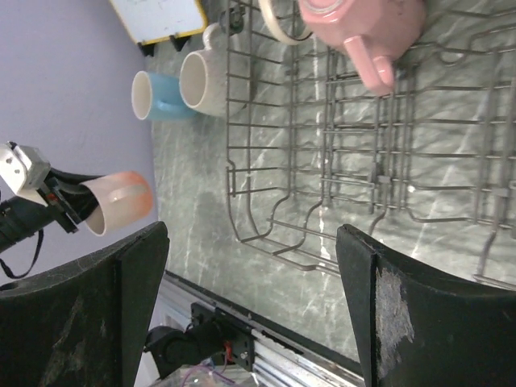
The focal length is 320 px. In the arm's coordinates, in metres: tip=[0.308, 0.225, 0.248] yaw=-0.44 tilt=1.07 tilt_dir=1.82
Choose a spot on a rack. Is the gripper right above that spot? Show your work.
Rack: at (413, 165)
Going straight down, the gripper lands at: (435, 190)
Error right in the image ~ -0.034 m
Error up in the image ~ 0.020 m
Image right, in the arm's axes = (cos(yaw), sin(yaw)) = (cos(-0.44), sin(-0.44)) = (0.905, -0.426)
Image up, in the arm's axes = (-sin(yaw), cos(yaw)) = (0.426, 0.905)
Move = error right * image right + error up * image up = -0.034 * (0.905, -0.426) + 0.020 * (0.426, 0.905) = (-0.022, 0.033) m
Goal = tip + move = (0.308, 0.225) + (-0.022, 0.033) = (0.286, 0.258) m
Length of the move = sqrt((-0.022)**2 + 0.033**2) = 0.040 m
Lined up (within 0.02 m)? 0.040 >= 0.02, so no
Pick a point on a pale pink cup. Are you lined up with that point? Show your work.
Pale pink cup: at (372, 30)
Going straight down, the gripper lands at: (435, 190)
Error right in the image ~ -0.036 m
Error up in the image ~ 0.132 m
Image right, in the arm's axes = (cos(yaw), sin(yaw)) = (cos(-0.44), sin(-0.44)) = (0.905, -0.426)
Image up, in the arm's axes = (-sin(yaw), cos(yaw)) = (0.426, 0.905)
Move = error right * image right + error up * image up = -0.036 * (0.905, -0.426) + 0.132 * (0.426, 0.905) = (0.024, 0.135) m
Goal = tip + move = (0.308, 0.225) + (0.024, 0.135) = (0.332, 0.360) m
Length of the move = sqrt(0.024**2 + 0.135**2) = 0.137 m
Lined up (within 0.02 m)? 0.137 >= 0.02, so no
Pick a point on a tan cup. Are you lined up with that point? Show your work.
Tan cup: at (122, 193)
Going straight down, the gripper lands at: (435, 190)
Error right in the image ~ -0.386 m
Error up in the image ~ -0.033 m
Image right, in the arm's axes = (cos(yaw), sin(yaw)) = (cos(-0.44), sin(-0.44)) = (0.905, -0.426)
Image up, in the arm's axes = (-sin(yaw), cos(yaw)) = (0.426, 0.905)
Move = error right * image right + error up * image up = -0.386 * (0.905, -0.426) + (-0.033) * (0.426, 0.905) = (-0.363, 0.135) m
Goal = tip + move = (0.308, 0.225) + (-0.363, 0.135) = (-0.055, 0.360) m
Length of the move = sqrt((-0.363)**2 + 0.135**2) = 0.387 m
Lined up (within 0.02 m)? 0.387 >= 0.02, so no
